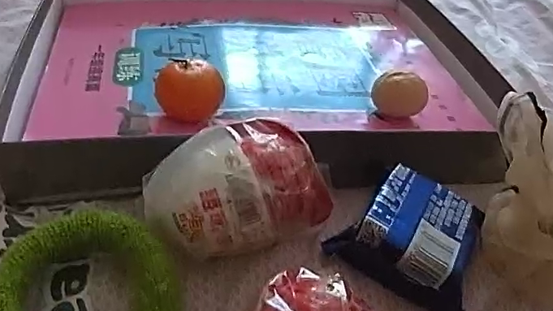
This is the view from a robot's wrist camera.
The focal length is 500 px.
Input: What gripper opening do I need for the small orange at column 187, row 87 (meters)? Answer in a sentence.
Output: The span of the small orange at column 187, row 87 from edge to edge is 0.038 m.
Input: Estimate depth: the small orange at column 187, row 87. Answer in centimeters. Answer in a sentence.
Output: The small orange at column 187, row 87 appears at a camera distance of 25.9 cm.
